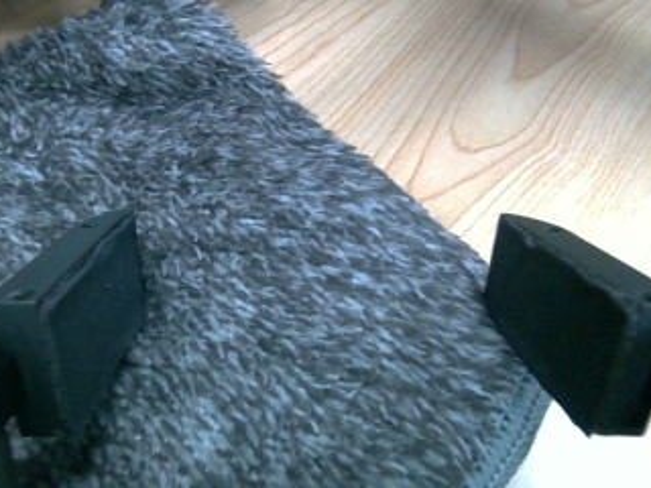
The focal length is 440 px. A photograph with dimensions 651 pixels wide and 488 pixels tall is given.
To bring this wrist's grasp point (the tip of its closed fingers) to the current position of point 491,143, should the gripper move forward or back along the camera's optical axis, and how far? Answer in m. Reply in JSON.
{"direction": "forward", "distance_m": 0.037}

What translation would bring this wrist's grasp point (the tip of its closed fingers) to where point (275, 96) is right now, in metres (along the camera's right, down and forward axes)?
(-0.008, -0.032, 0.002)

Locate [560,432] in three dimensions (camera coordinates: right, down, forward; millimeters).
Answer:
(54, 44, 107)

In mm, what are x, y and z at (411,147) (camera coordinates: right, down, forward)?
(26, -30, 138)

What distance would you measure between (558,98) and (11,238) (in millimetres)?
170

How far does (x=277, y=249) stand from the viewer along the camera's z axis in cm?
9.2

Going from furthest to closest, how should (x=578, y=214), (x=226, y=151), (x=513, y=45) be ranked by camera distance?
(x=513, y=45), (x=578, y=214), (x=226, y=151)

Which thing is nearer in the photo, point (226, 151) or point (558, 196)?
point (226, 151)

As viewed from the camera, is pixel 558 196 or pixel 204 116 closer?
pixel 204 116

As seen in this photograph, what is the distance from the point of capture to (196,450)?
74 mm

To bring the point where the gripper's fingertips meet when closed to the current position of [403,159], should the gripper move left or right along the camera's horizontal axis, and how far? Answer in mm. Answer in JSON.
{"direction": "right", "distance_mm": 28}

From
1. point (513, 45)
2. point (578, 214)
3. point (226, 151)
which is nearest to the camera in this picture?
point (226, 151)

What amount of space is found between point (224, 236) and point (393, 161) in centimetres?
6.4

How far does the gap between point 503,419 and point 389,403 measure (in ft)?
0.066

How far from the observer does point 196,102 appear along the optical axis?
104 mm

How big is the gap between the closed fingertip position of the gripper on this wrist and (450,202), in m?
0.048

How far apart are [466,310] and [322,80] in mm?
89

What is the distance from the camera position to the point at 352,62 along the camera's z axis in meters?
0.150

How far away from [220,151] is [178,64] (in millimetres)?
26

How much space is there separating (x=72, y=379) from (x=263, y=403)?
32 mm

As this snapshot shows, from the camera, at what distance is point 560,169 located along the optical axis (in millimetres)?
145

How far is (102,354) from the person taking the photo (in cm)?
6.9

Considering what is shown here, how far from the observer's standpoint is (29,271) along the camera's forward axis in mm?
62

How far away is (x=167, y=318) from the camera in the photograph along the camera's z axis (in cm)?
8.3

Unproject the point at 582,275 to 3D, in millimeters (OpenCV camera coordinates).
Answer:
(39, 5, 70)

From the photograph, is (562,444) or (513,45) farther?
(513,45)

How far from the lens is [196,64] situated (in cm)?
10.5
